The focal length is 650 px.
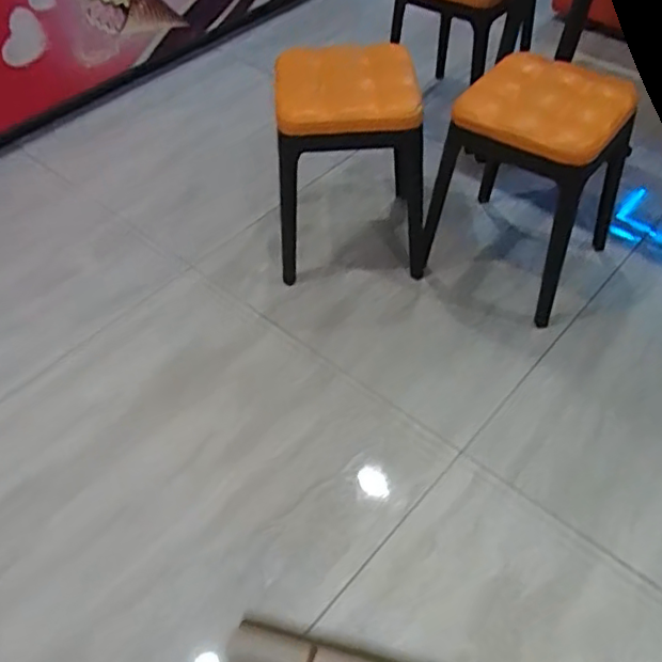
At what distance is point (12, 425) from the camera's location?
130.4cm

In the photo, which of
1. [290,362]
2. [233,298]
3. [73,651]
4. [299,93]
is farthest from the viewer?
[233,298]

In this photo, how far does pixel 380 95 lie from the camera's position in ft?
4.119

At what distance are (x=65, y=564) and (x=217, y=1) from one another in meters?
1.806

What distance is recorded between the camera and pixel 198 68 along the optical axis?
211.3 centimetres

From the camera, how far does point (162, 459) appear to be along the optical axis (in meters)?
1.235

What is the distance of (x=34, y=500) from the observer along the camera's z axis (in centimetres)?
119.2

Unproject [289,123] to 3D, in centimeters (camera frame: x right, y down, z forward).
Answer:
(-7.4, -37.5, 117.3)

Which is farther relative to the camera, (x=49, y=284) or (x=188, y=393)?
(x=49, y=284)

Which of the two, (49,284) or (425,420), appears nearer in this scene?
(425,420)

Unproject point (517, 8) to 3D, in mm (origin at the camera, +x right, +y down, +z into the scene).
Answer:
(440, -763, 1535)

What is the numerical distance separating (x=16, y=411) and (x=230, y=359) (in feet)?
1.453

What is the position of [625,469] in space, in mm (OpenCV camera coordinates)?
(536, 252, 1184)

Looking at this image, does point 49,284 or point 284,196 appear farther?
point 49,284

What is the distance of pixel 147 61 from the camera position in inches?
83.25

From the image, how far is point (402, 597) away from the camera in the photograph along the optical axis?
105.0 centimetres

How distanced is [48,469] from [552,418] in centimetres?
97.2

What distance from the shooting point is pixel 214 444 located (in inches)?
48.96

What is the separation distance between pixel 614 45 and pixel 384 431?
1.409 metres

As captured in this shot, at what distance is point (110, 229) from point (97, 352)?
16.80 inches

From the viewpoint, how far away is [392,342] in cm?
141.0

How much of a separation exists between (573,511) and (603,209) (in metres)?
0.707

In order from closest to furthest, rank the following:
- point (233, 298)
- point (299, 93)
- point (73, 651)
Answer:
1. point (73, 651)
2. point (299, 93)
3. point (233, 298)
